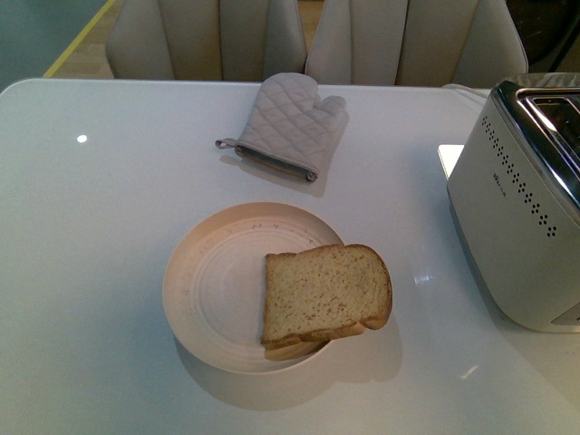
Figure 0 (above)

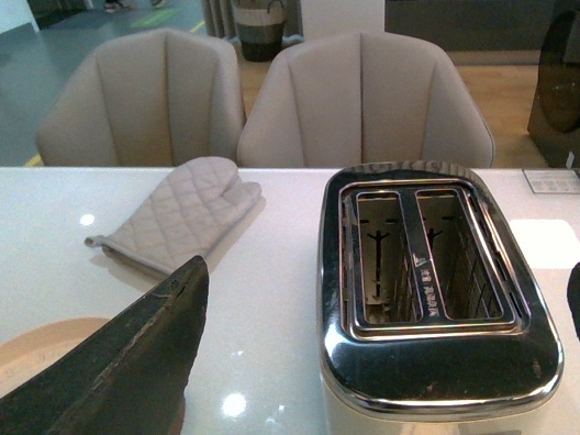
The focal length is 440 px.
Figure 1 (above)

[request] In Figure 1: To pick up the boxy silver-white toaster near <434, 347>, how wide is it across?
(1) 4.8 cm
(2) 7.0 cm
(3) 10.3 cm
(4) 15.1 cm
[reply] 4
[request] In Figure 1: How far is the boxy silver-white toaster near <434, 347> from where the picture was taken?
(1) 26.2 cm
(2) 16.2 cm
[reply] 1
